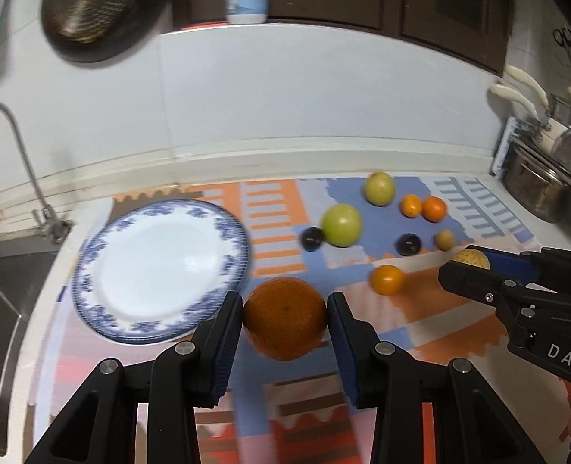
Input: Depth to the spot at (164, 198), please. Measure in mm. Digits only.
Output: 367
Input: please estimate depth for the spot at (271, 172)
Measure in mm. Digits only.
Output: 432
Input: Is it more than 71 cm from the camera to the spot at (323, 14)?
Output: no
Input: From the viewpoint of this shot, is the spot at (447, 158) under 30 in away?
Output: yes
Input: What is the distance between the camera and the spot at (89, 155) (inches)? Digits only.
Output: 13.7
